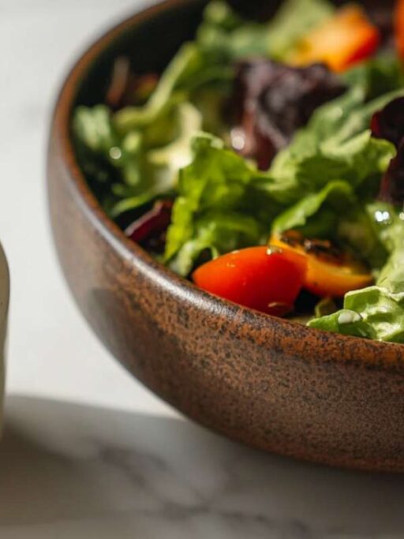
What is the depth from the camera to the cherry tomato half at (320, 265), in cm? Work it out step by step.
Edge pixels: (272, 235), (351, 291)
Actual size parallel to the image plane ≈ 2.5 cm
Size in pixels = √((351 − 272)² + (291 − 235)²) = 97 px
Focal length ≈ 1870 px
Distance = focal length × actual size ÷ size in pixels = 1870 × 2.5 ÷ 97 = 48.2 cm
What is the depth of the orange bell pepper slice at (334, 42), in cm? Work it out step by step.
Edge pixels: (292, 64), (363, 11)
Actual size parallel to the image plane ≈ 2.8 cm
Size in pixels = √((363 − 292)² + (64 − 11)²) = 89 px
Distance = focal length × actual size ÷ size in pixels = 1870 × 2.8 ÷ 89 = 58.8 cm
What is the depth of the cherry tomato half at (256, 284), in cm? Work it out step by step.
Edge pixels: (193, 270), (295, 302)
Actual size parallel to the image plane ≈ 2.7 cm
Size in pixels = √((295 − 193)² + (302 − 270)²) = 107 px
Distance = focal length × actual size ÷ size in pixels = 1870 × 2.7 ÷ 107 = 47.2 cm
